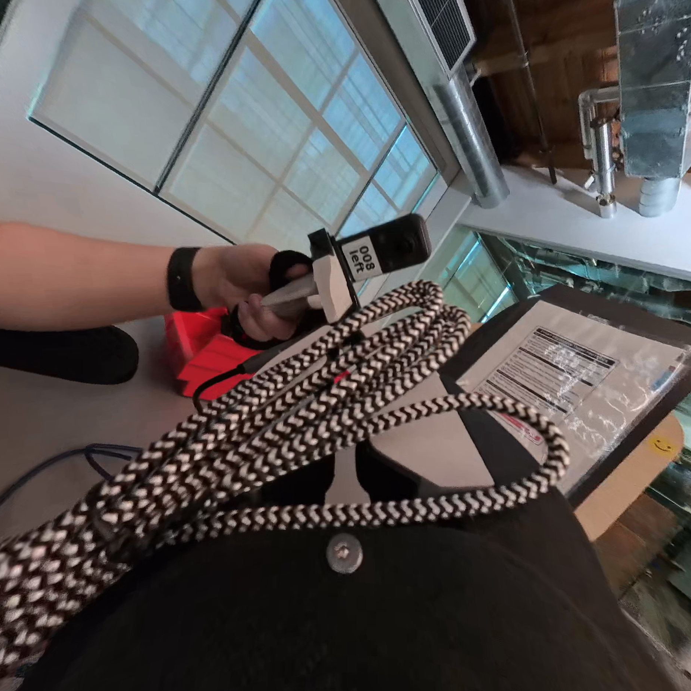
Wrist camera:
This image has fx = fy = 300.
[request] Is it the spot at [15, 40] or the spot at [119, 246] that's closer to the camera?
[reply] the spot at [119, 246]
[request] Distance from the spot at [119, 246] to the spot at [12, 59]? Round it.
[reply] approx. 267 cm
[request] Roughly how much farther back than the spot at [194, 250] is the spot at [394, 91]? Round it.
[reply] approx. 259 cm
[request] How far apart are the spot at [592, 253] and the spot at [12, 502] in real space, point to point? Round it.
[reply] approx. 342 cm
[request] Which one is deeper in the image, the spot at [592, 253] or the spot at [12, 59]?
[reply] the spot at [592, 253]
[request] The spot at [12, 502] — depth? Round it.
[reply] approx. 20 cm
